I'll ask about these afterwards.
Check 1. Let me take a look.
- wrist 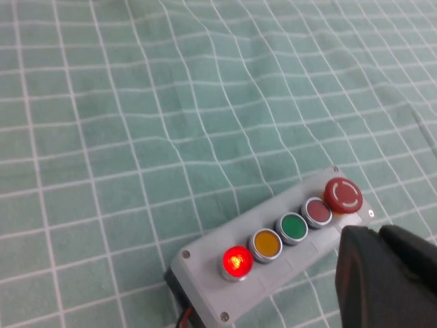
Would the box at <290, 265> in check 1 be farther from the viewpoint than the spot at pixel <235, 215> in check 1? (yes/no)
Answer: No
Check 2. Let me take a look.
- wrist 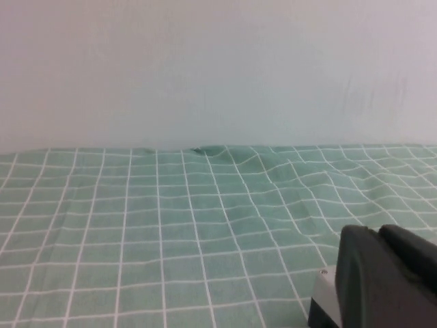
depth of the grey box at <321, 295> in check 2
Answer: About 0.382m.
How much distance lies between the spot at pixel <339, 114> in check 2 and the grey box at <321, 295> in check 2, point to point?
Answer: Around 0.506m.
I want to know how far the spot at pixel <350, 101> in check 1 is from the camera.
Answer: 0.581m.
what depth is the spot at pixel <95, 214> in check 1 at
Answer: Maybe 0.400m.
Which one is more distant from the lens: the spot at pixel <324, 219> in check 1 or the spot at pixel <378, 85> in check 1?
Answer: The spot at pixel <378, 85> in check 1.
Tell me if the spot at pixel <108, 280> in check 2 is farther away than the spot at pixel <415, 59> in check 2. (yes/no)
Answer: No
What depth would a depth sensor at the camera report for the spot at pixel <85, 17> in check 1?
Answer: The spot at pixel <85, 17> in check 1 sits about 0.528m away.
